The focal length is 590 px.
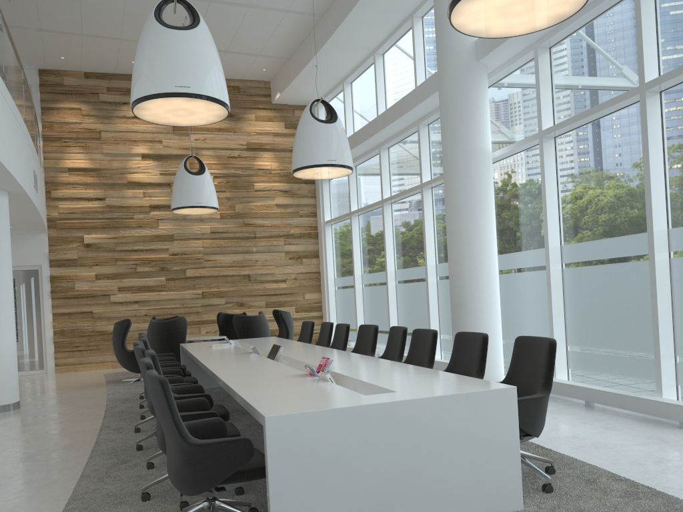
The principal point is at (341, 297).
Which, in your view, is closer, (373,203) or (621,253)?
(621,253)

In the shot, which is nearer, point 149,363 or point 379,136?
point 149,363

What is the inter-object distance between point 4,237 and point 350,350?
23.2ft

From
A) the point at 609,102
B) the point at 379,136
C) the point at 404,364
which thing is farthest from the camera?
the point at 379,136

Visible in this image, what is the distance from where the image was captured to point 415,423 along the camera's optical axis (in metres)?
3.26

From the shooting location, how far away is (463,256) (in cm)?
775

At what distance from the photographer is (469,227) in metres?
7.70

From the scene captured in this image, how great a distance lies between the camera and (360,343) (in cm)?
724

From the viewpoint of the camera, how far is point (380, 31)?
427 inches

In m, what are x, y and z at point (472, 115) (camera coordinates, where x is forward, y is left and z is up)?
(7.69, -1.70, 2.37)

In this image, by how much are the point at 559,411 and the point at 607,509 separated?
2909 millimetres

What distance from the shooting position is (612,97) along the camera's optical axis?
6.27 metres

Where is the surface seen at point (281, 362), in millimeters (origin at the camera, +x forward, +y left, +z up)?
(6201, 626, -686)

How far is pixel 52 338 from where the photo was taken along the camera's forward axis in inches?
512

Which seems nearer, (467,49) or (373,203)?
(467,49)

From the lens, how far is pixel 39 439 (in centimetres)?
623

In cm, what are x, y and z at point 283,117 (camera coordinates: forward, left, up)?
(1458, 142, 442)

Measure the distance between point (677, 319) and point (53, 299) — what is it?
12066 millimetres

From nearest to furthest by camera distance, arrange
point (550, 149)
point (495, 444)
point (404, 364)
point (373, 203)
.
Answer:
point (495, 444) → point (404, 364) → point (550, 149) → point (373, 203)

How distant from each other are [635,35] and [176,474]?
5932mm

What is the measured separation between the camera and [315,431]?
307 centimetres

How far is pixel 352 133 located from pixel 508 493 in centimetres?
1084

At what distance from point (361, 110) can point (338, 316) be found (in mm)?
4836
